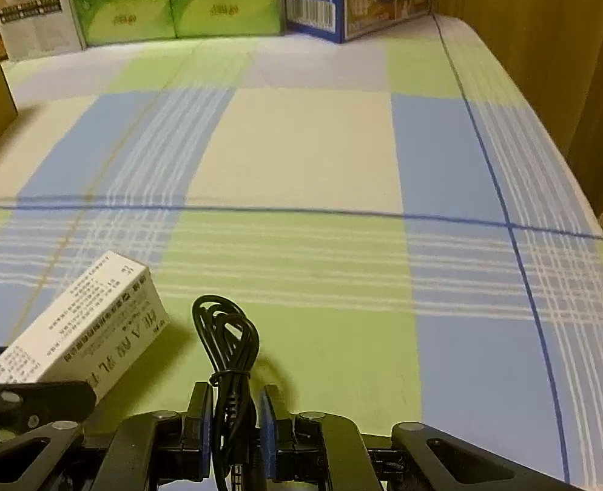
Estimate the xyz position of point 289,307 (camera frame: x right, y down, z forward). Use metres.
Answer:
(-0.006, 0.033, 0.242)

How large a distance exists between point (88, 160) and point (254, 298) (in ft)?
0.674

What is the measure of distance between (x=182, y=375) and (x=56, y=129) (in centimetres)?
30.6

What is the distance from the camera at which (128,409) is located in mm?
195

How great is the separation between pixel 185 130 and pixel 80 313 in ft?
0.766

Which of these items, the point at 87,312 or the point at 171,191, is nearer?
the point at 87,312

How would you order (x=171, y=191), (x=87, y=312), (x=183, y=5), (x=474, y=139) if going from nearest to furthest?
(x=87, y=312), (x=171, y=191), (x=474, y=139), (x=183, y=5)

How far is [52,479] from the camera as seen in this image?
0.061m

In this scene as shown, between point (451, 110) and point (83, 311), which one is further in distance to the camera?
point (451, 110)

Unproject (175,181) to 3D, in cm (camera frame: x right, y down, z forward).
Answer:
(-9.1, -4.8, 32.0)

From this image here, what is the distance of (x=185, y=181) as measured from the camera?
318mm

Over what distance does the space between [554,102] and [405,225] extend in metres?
0.614

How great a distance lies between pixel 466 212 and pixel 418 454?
0.814 feet

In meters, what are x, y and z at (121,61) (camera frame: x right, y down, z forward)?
(-0.210, -0.229, 0.488)

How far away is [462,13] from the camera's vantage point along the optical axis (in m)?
0.599

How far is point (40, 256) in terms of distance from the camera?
267mm

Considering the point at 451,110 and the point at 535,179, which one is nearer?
the point at 535,179

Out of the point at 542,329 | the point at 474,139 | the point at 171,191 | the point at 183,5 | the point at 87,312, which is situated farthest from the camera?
the point at 183,5

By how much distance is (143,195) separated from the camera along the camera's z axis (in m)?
0.309

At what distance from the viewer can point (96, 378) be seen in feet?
0.582

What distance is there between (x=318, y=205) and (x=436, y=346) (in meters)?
0.124

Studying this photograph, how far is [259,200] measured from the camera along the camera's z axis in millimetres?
304

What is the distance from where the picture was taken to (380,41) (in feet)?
1.695
